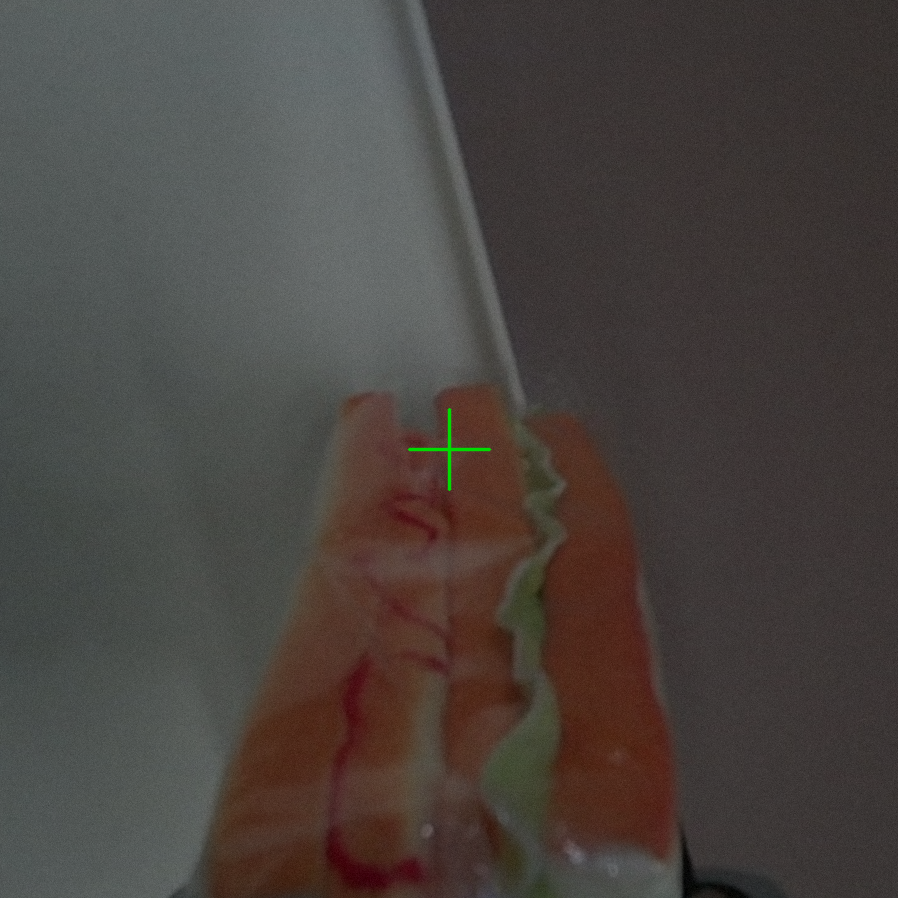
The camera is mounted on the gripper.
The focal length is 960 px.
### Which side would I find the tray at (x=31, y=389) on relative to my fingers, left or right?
left

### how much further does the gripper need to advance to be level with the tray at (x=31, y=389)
5.5 cm

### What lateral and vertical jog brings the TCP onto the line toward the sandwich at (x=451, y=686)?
0.3 cm left, 3.5 cm up

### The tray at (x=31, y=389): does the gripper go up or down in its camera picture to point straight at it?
up

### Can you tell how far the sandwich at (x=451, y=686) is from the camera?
11.3 cm

